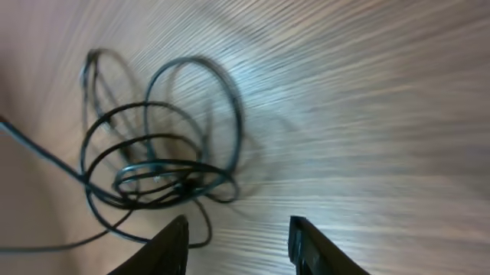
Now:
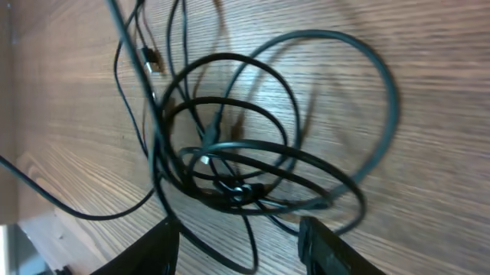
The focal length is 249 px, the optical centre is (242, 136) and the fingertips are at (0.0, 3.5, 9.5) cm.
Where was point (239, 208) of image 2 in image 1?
[185, 199]
